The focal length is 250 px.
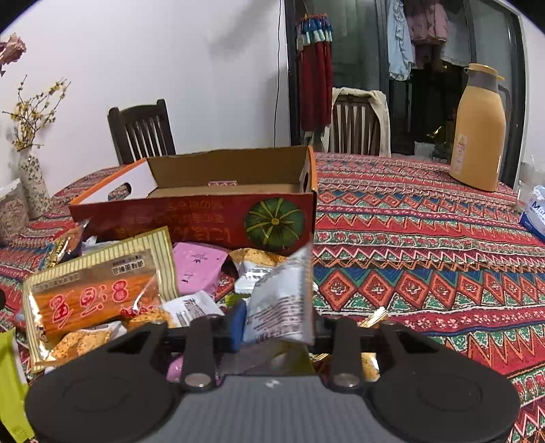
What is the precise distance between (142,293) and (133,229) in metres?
0.123

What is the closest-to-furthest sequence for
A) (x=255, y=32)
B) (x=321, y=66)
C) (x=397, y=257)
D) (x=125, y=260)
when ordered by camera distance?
(x=125, y=260), (x=397, y=257), (x=321, y=66), (x=255, y=32)

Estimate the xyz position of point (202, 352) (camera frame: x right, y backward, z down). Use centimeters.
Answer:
(-2.1, -6.8, 3.1)

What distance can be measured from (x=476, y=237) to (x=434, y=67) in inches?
133.80

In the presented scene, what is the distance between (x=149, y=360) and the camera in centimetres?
6.1

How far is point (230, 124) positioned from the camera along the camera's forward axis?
1804 millimetres

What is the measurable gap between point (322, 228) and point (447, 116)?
3929 millimetres

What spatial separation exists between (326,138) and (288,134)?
50.0cm

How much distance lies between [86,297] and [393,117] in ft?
11.041

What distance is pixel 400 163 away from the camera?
1.910ft

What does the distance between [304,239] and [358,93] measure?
154.1 centimetres

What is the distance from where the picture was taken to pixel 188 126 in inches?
56.29

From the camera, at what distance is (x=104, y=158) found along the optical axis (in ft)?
2.627

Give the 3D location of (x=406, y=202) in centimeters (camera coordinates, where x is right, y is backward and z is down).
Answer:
(21.8, -37.1, -7.1)

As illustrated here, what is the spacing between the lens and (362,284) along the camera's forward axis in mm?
225

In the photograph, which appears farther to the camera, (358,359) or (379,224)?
(379,224)

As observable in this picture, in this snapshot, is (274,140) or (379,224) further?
(274,140)

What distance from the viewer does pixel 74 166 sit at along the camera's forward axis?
0.653 m

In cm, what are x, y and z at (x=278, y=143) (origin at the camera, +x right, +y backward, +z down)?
(4.1, -189.6, -81.2)

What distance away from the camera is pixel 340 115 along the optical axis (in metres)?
1.419

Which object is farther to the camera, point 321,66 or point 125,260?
point 321,66

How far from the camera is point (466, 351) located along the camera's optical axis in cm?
14.5

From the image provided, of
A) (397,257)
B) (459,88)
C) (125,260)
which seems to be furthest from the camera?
(459,88)
